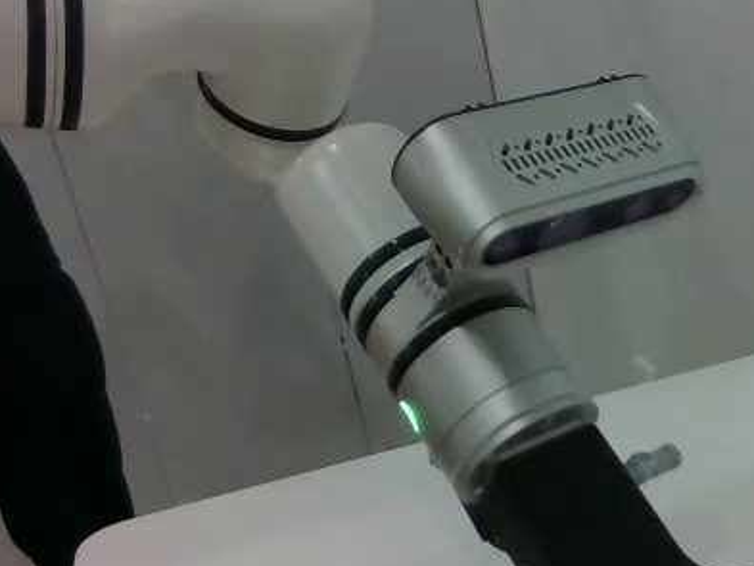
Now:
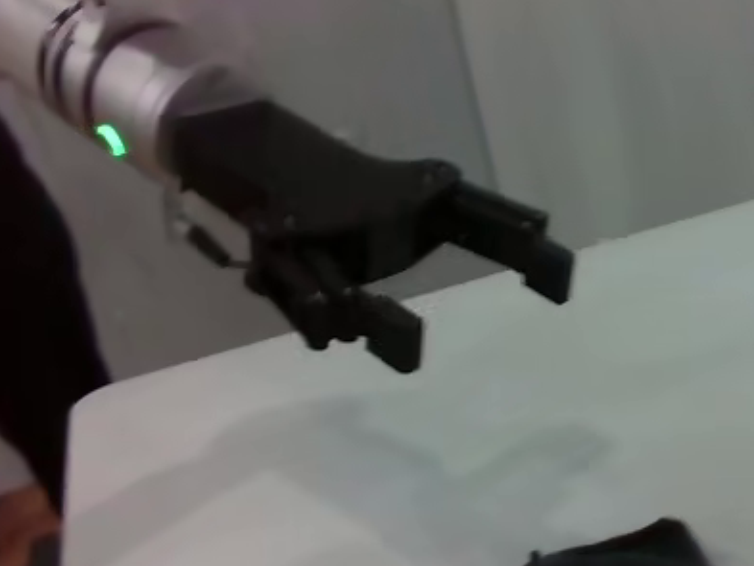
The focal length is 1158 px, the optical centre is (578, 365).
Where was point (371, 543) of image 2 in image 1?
out of view
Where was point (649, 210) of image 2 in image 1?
[682, 335]
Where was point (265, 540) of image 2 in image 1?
out of view
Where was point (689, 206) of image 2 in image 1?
[724, 334]
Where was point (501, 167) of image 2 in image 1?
[534, 283]
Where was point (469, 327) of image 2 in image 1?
hidden
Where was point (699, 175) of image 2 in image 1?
[734, 304]
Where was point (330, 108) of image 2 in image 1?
hidden
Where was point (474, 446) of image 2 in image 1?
out of view
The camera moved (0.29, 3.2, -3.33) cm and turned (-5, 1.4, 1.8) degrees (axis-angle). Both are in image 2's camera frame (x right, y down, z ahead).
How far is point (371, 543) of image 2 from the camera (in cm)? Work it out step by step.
Same point in image 1: out of view, so can't triangulate
Depth by eye ≈ 55.5 cm
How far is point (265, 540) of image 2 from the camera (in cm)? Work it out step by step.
Same point in image 1: out of view, so can't triangulate
Depth by eye ≈ 57.4 cm
